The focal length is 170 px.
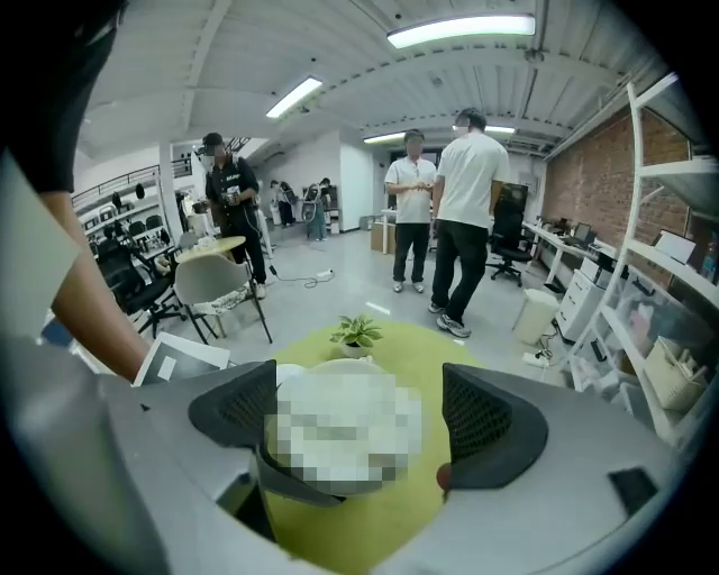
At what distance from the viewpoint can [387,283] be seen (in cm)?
201.6

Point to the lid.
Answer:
(338, 432)

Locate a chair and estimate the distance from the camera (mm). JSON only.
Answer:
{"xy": [215, 286], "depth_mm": 776}

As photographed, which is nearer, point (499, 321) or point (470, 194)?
point (470, 194)

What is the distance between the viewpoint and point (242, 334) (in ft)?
4.173

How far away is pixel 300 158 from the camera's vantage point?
4205 millimetres

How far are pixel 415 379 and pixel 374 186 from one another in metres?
5.751

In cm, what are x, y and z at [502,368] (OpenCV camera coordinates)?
(100.8, 60.8, 90.5)

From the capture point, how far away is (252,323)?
1.389m

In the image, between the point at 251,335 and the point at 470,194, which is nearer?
the point at 470,194

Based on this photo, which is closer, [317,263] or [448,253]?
[448,253]

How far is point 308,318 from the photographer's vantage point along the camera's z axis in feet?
4.847

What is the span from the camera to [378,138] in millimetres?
3347

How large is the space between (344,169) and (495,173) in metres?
4.025

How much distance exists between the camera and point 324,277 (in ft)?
7.163

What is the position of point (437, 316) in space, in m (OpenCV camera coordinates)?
(0.713, 0.305, 1.454)

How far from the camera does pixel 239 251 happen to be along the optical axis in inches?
57.52

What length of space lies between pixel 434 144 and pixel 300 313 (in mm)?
5674

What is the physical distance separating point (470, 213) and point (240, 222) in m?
1.866
